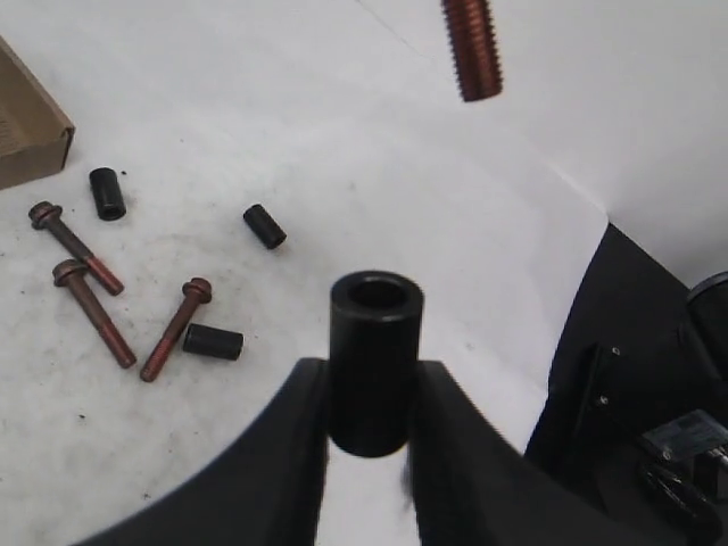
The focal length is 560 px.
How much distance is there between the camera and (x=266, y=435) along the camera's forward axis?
0.084 m

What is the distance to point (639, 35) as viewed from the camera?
1.973 feet

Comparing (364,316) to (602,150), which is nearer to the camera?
(364,316)

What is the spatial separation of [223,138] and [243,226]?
0.096m

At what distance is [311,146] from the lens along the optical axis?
1.744 feet

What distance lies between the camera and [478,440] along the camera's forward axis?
8.5 cm

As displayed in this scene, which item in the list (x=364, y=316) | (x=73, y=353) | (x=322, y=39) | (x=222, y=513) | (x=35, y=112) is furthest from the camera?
(x=322, y=39)

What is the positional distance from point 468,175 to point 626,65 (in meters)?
0.210

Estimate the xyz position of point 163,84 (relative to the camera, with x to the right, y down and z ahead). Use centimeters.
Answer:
(-17.5, -14.2, 49.0)

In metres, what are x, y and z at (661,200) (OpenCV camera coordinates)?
(0.356, -0.058, 0.681)

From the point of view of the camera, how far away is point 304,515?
0.083m

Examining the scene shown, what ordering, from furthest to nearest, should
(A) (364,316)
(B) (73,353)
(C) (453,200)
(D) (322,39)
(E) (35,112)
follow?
1. (D) (322,39)
2. (C) (453,200)
3. (E) (35,112)
4. (B) (73,353)
5. (A) (364,316)

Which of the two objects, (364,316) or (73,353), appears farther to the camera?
(73,353)

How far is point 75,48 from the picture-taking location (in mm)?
467

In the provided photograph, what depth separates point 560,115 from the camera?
690 millimetres

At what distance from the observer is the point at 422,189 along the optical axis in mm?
573

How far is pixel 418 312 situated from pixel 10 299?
1.014ft

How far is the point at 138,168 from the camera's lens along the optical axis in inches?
16.66

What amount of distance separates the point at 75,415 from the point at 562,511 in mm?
305

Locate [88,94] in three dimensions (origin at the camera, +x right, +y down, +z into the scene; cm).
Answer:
(-21.7, -12.0, 44.4)

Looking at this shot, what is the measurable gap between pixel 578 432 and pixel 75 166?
432mm

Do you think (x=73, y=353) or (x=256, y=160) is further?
(x=256, y=160)

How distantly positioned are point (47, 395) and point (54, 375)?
11 millimetres
